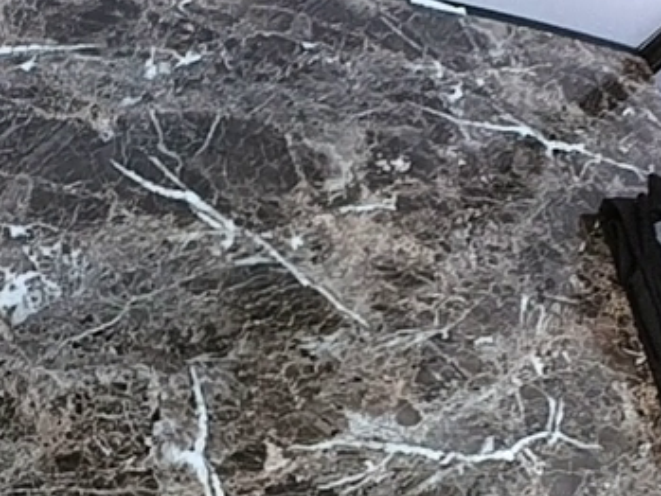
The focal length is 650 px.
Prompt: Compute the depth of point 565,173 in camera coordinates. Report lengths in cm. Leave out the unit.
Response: 52.7

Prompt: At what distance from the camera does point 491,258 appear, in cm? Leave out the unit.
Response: 44.2

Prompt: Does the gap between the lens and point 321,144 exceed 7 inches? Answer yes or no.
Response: Yes.

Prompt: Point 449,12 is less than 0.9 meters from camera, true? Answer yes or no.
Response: Yes.

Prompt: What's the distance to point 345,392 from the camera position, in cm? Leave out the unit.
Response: 34.6

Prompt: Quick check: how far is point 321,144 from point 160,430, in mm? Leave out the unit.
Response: 211

